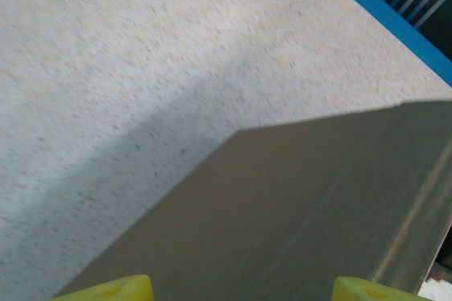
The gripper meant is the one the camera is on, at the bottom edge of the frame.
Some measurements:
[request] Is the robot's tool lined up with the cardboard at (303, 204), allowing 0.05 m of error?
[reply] yes
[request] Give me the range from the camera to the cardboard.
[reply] The distance between the lens and the cardboard is 0.156 m.
